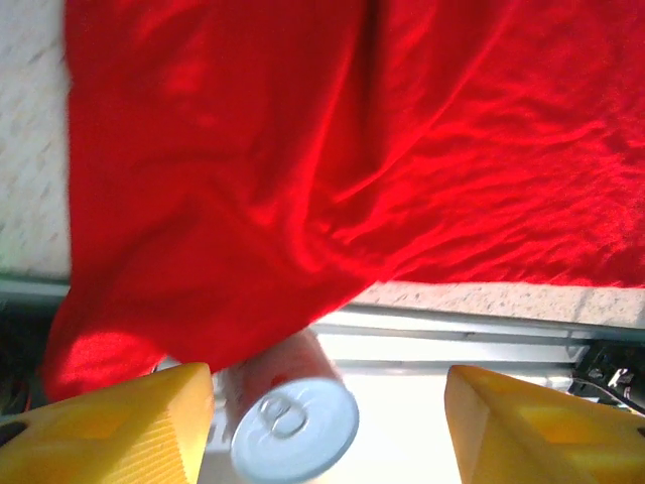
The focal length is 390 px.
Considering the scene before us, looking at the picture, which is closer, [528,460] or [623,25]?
[528,460]

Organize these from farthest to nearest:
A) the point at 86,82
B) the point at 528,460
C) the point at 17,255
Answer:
the point at 17,255, the point at 86,82, the point at 528,460

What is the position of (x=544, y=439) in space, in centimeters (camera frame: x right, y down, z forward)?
(3.5, 3.1, 6.2)

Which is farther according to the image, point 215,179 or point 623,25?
point 623,25

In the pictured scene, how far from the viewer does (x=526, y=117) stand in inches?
9.77

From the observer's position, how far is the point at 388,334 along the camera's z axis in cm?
29.6

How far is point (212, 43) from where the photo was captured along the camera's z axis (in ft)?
0.580

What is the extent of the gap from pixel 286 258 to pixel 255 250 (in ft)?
0.062

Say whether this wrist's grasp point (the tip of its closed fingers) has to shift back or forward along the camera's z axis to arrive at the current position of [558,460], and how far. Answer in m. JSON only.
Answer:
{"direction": "back", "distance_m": 0.038}

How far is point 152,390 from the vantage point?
2.97 inches

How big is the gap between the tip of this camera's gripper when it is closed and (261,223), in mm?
135

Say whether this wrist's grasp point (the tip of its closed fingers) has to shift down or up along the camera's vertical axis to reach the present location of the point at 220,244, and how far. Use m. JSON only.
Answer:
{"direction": "up", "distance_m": 0.033}

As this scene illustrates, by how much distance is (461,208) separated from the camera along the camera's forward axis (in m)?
0.263

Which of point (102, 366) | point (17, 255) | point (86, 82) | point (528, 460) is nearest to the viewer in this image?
point (528, 460)

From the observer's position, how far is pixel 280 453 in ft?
0.719

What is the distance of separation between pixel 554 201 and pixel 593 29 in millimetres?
112

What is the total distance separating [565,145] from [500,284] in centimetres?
11.3

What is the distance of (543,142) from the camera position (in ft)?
0.858

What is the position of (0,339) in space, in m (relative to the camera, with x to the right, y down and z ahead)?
(-0.159, 0.048, 0.192)

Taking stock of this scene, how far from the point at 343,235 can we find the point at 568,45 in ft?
0.587

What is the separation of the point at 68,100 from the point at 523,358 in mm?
400

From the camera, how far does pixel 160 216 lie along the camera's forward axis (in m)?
0.201

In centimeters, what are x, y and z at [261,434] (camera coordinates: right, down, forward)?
(-3.3, 10.4, 21.0)

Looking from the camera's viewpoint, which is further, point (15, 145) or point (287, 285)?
point (287, 285)

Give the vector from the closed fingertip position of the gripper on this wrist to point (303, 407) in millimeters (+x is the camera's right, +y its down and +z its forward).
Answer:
(-11, 56, 119)

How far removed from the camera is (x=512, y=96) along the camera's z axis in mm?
238

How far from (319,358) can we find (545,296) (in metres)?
0.225
